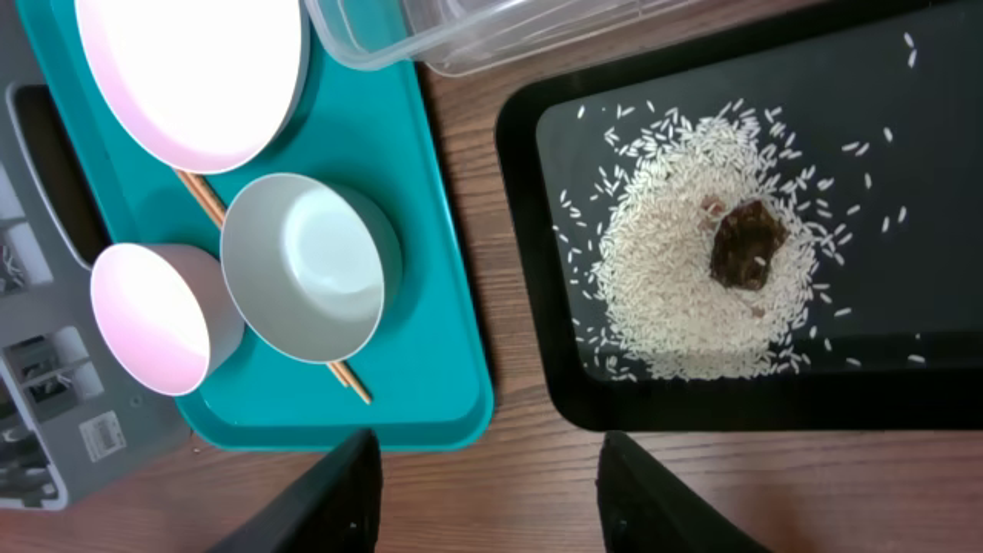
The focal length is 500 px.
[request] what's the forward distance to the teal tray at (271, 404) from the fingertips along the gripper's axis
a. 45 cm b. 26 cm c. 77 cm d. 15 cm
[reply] b. 26 cm
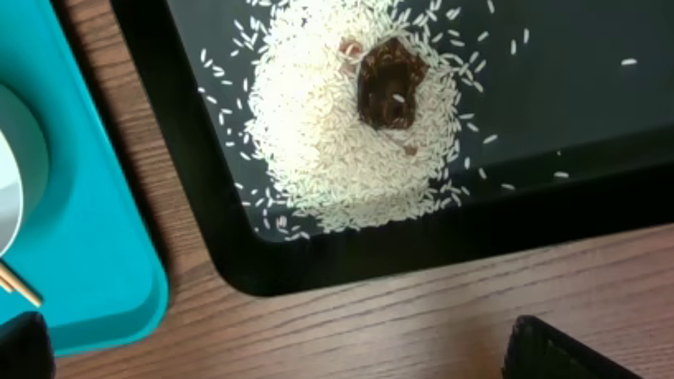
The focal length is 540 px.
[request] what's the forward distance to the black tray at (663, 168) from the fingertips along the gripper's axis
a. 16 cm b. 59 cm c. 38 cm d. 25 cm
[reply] a. 16 cm
